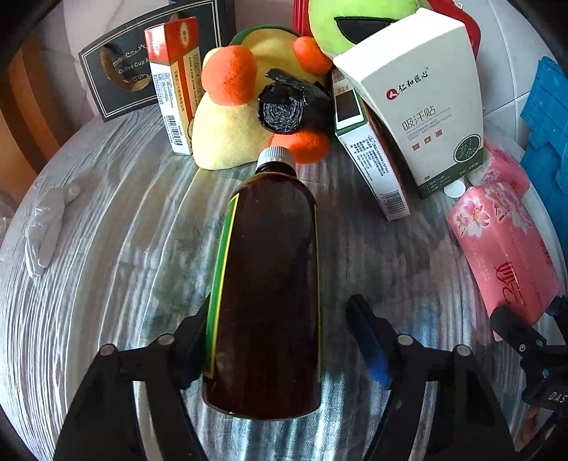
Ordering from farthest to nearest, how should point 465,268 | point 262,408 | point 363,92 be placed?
point 465,268
point 363,92
point 262,408

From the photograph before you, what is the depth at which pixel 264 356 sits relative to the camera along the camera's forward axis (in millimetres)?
70

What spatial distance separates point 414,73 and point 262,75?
0.101 meters

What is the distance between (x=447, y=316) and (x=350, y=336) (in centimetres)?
7.5

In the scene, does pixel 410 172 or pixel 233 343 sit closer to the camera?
pixel 233 343

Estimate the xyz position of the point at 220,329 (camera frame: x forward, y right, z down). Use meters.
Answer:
(0.075, -0.024, 0.034)

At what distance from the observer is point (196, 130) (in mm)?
141

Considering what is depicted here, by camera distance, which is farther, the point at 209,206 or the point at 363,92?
the point at 209,206

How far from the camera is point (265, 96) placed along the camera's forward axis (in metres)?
0.102

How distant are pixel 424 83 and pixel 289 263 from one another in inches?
4.36

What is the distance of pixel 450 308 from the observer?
11.3cm

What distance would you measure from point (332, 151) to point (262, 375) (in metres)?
0.183

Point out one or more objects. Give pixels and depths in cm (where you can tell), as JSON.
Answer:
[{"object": "red-white carton", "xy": [174, 82], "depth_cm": 12.1}, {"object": "black roll", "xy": [287, 106], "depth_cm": 10.2}, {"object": "white-green box", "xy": [422, 95], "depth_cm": 7.5}, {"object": "yellow-orange plush", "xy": [241, 106], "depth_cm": 12.0}, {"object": "brown glass bottle", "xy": [264, 279]}, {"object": "round table", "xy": [106, 231], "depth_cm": 14.2}]

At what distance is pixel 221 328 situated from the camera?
0.247 feet

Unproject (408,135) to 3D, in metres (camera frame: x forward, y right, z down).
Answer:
(0.098, 0.071, -0.059)

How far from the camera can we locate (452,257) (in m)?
0.132

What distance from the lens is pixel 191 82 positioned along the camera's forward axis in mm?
136

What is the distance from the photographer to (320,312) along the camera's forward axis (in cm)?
9.0
